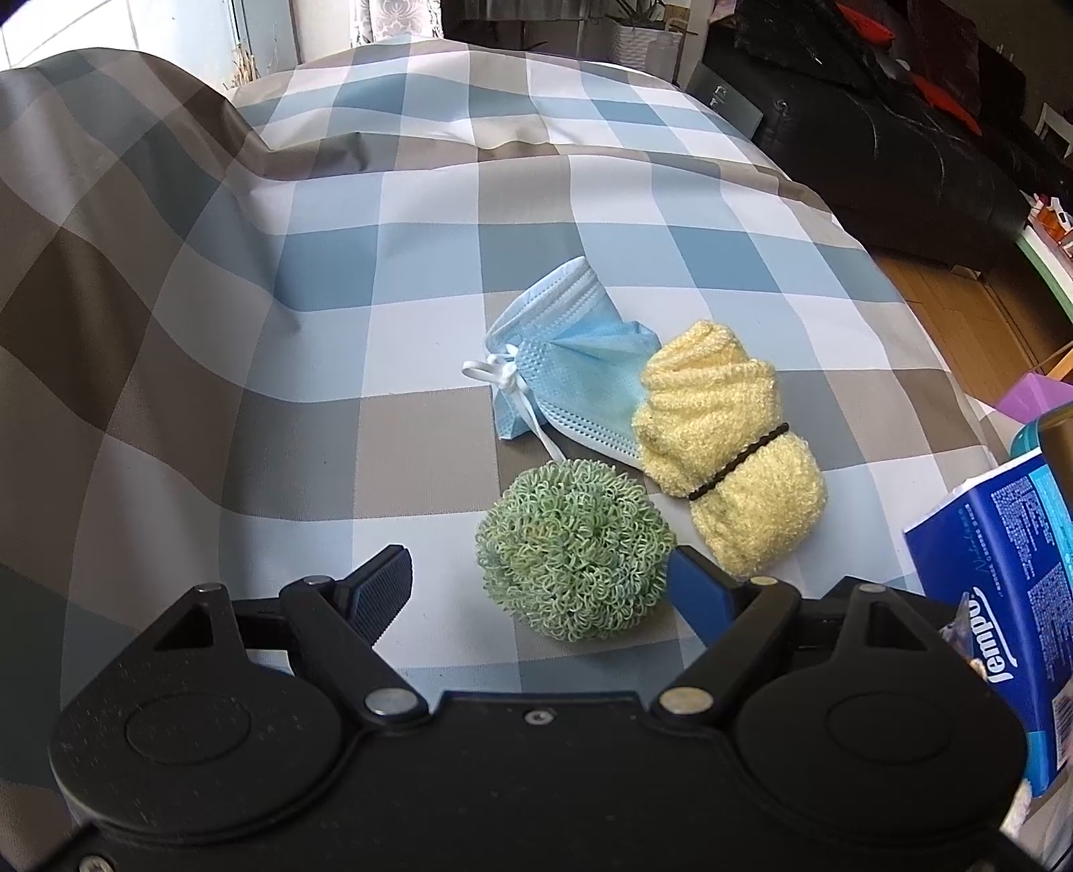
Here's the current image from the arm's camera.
Prompt: With respect to the blue face mask at (564, 361), what is the relative position of the green pompom at (575, 543) along the camera's left/right, up/down and forward/back axes? [mm]
Response: right 1 mm; down 60 mm; back 45 mm

Prompt: Would you say the green pompom is narrower than 40 mm? Return a boolean.
Response: false

